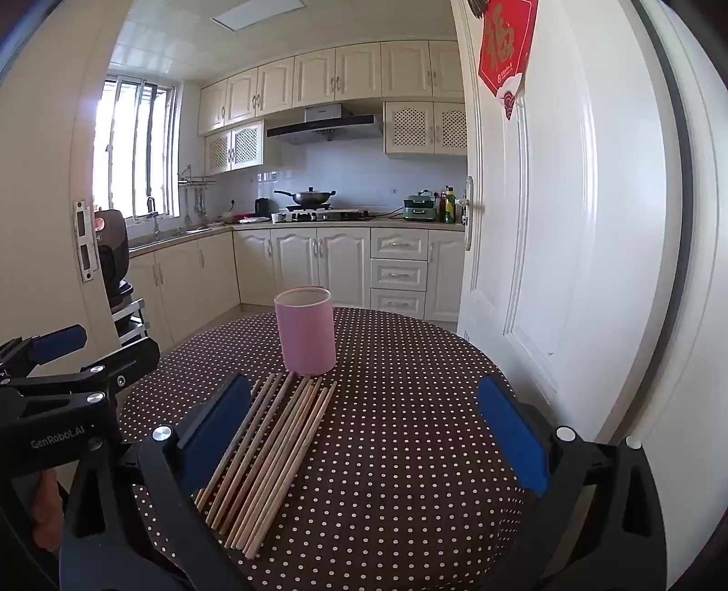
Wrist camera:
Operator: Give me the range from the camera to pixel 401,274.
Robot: Around 1.96 m
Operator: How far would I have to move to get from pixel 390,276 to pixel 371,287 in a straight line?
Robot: Around 0.16 m
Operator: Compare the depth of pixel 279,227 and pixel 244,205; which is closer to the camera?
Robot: Pixel 279,227
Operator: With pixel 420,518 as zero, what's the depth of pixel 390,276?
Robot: Around 1.81 m
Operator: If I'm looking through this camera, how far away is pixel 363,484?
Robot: Around 0.22 m
